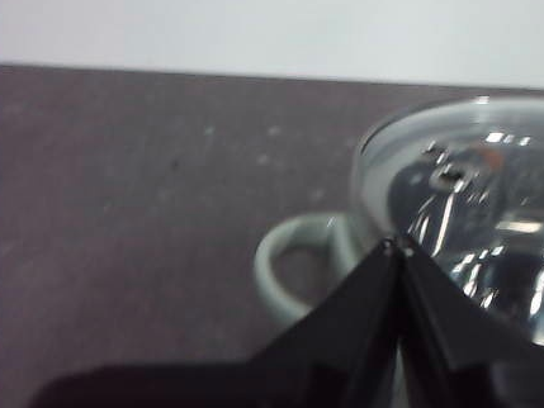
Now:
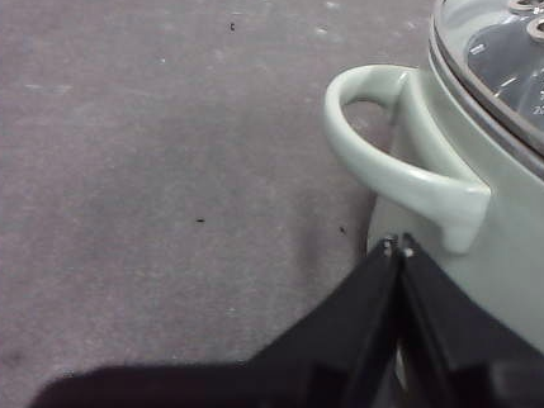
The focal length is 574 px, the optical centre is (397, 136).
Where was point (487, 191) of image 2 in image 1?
hidden
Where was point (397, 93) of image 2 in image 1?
[326, 238]
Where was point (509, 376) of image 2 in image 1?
on the gripper
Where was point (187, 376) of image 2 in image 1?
on the gripper
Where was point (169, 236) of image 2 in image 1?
hidden
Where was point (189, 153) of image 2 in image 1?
[134, 303]
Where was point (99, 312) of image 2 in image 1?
out of view
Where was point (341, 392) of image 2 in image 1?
on the gripper
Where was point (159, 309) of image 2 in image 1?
out of view
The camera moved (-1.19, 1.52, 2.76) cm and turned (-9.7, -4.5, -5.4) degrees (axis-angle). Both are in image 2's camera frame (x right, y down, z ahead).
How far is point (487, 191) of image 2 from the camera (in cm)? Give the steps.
In image 1: hidden, so can't triangulate
Depth ~ 17.1 cm
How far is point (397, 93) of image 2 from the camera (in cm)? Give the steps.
In image 1: (326, 238)
Lens distortion: small
Without the rotation = (326, 238) rotated by (9.7, 4.5, 5.4) degrees = (368, 135)
Disparity in y = 135 - 93 = 42 px
Pixels from centre = 135 - 136 = -1 px
Depth = (focal length * move down - pixels from centre * move ahead) / disparity = (574 * 1.52 - (-1) * 2.76) / 42 = (872.48 - (-2.76)) / 42 = 875.24 / 42 = 20.8 cm
